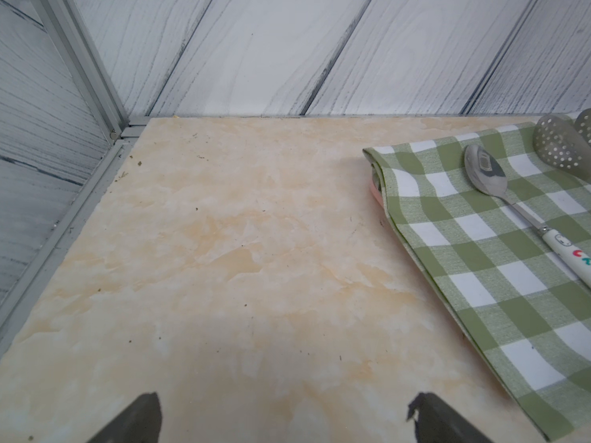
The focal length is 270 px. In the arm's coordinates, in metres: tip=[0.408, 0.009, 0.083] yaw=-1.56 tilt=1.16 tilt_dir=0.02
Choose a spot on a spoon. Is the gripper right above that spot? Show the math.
Spoon: at (547, 240)
Going straight down, the gripper lands at: (281, 431)
Error right in the picture ~ 0.205 m
Error up in the picture ~ 0.113 m
Picture right, in the arm's axes = (cos(yaw), sin(yaw)) = (cos(-1.56), sin(-1.56)) = (0.011, -1.000)
Picture up, in the arm's axes = (-sin(yaw), cos(yaw)) = (1.000, 0.011)
Move = error right * picture right + error up * picture up = 0.205 * (0.011, -1.000) + 0.113 * (1.000, 0.011) = (0.115, -0.204) m
New position = tip + move = (0.408, 0.009) + (0.115, -0.204) = (0.523, -0.195) m
Length of the move = sqrt(0.115**2 + (-0.204)**2) = 0.234 m
Lined up (within 0.02 m)? 0.234 >= 0.02, so no
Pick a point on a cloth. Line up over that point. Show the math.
Cloth: at (507, 286)
Going straight down, the gripper lands at: (281, 431)
Error right in the picture ~ 0.157 m
Error up in the picture ~ 0.076 m
Picture right, in the arm's axes = (cos(yaw), sin(yaw)) = (cos(-1.56), sin(-1.56)) = (0.011, -1.000)
Picture up, in the arm's axes = (-sin(yaw), cos(yaw)) = (1.000, 0.011)
Move = error right * picture right + error up * picture up = 0.157 * (0.011, -1.000) + 0.076 * (1.000, 0.011) = (0.078, -0.156) m
New position = tip + move = (0.408, 0.009) + (0.078, -0.156) = (0.486, -0.147) m
Length of the move = sqrt(0.078**2 + (-0.156)**2) = 0.174 m
Lined up before the move (within 0.02 m)? 0.174 >= 0.02, so no
